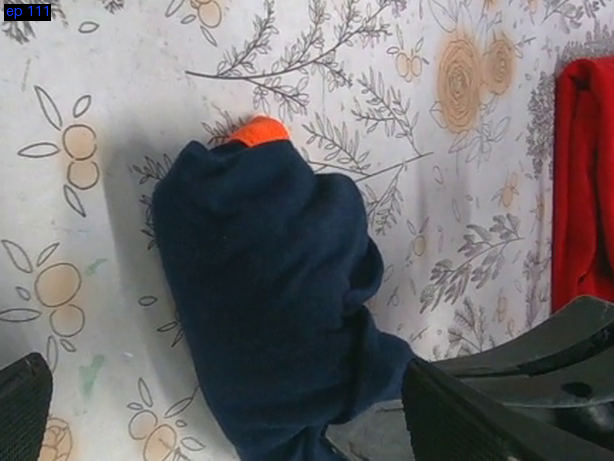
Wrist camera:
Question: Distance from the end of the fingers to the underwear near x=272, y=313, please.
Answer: roughly 2.0 centimeters

